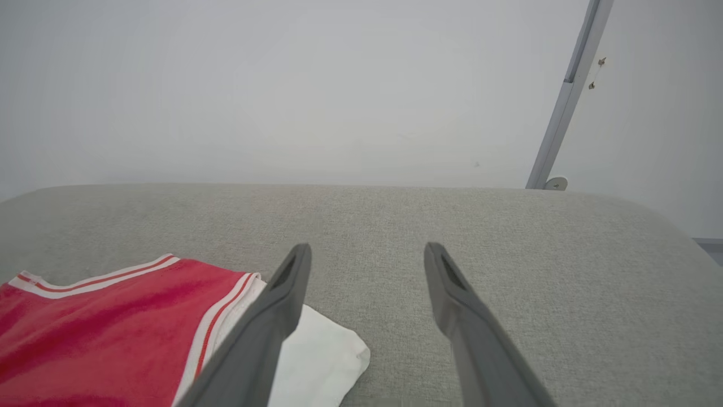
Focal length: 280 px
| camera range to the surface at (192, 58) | 459 mm |
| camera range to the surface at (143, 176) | 618 mm |
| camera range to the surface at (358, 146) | 527 mm |
